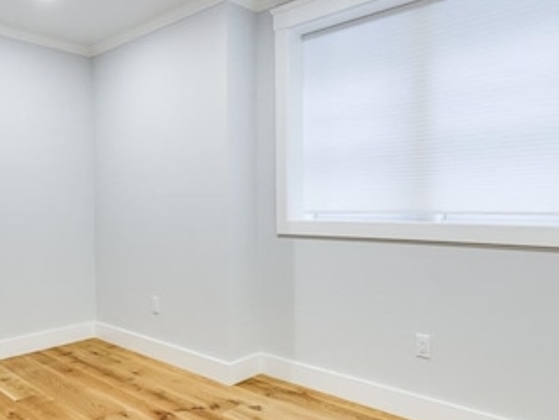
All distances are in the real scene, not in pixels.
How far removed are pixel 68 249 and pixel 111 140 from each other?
0.94 metres

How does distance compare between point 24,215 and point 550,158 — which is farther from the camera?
point 24,215

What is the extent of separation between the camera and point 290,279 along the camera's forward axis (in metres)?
2.99

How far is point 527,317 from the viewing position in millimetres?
2200

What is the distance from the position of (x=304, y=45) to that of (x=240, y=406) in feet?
7.16

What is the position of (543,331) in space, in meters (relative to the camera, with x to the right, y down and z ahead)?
(1.11, 0.51, 2.16)

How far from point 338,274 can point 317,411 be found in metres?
0.74

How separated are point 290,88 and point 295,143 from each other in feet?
1.12

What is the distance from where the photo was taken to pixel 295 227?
116 inches

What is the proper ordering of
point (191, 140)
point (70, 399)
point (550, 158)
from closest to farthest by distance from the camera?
1. point (550, 158)
2. point (70, 399)
3. point (191, 140)

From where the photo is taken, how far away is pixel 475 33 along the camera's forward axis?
2.43 metres

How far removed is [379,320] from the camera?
2.64 m

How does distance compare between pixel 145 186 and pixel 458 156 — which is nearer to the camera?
pixel 458 156

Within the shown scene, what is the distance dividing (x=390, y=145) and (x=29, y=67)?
2.72m

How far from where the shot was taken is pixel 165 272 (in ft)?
11.0

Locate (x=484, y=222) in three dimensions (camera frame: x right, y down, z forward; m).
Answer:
(0.98, 0.06, 2.42)

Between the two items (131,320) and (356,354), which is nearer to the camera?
(356,354)

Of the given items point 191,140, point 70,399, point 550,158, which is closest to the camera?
point 550,158

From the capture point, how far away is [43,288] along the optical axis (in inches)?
140

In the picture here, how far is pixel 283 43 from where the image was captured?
2.96m

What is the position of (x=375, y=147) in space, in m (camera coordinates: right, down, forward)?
(0.53, -0.36, 2.77)

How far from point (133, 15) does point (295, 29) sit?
116 cm

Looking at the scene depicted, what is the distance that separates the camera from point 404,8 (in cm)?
264
